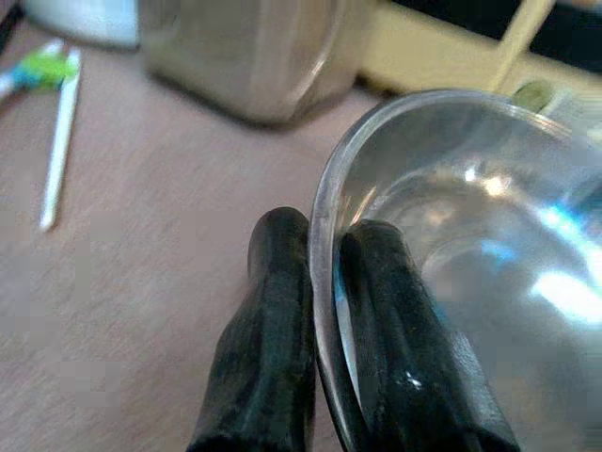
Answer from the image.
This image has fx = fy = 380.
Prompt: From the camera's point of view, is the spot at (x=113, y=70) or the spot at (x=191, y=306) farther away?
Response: the spot at (x=113, y=70)

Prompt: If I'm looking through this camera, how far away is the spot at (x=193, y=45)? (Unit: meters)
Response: 0.196 metres

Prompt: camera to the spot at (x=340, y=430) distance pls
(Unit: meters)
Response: 0.064 metres

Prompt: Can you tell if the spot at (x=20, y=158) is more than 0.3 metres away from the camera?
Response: no

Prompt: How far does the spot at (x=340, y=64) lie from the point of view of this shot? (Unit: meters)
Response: 0.211 metres

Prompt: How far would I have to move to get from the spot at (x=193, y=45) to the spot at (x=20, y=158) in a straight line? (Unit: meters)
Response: 0.099 metres

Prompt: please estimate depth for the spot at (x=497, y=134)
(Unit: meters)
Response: 0.151 metres

